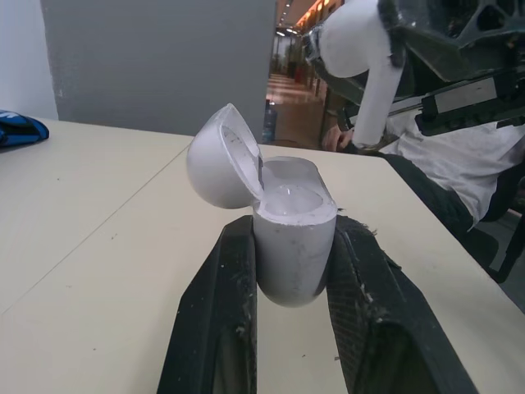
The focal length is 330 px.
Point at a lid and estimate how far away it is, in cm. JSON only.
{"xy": [225, 160], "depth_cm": 7.3}
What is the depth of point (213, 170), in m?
0.075
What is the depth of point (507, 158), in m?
0.954
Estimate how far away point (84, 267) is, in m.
0.250
